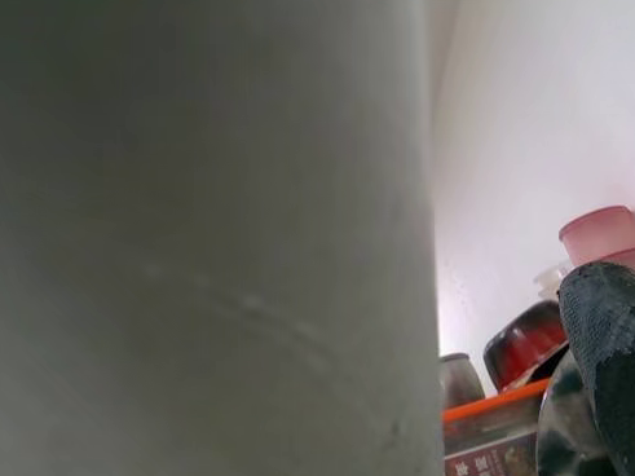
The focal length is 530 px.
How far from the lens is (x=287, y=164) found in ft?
0.23

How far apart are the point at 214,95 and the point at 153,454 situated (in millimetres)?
42

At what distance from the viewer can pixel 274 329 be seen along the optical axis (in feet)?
0.20

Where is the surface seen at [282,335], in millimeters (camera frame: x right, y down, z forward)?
(-4, 11, 60)

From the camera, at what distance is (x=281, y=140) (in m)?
0.07

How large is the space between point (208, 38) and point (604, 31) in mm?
935

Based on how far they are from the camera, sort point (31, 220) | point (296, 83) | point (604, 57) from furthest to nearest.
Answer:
point (604, 57), point (296, 83), point (31, 220)

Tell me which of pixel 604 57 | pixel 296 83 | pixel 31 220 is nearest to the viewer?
pixel 31 220

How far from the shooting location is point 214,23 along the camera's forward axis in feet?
0.22

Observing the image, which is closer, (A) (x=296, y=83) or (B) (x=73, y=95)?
(B) (x=73, y=95)

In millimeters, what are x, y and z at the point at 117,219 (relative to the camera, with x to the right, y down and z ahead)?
(-21, -2, 57)

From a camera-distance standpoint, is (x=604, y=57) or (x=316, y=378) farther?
(x=604, y=57)

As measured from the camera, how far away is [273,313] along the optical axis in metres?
0.06

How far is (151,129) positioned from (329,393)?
36 millimetres

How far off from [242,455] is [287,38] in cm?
6.0

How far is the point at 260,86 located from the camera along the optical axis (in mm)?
70

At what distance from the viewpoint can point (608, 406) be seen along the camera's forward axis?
74mm

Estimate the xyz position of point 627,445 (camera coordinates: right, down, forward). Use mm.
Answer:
(43, 29, 69)

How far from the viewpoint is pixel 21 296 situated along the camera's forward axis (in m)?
0.06

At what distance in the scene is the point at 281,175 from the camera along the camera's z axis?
6.8cm

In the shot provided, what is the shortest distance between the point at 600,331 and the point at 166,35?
7.3 cm

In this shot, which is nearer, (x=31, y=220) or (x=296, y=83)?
(x=31, y=220)
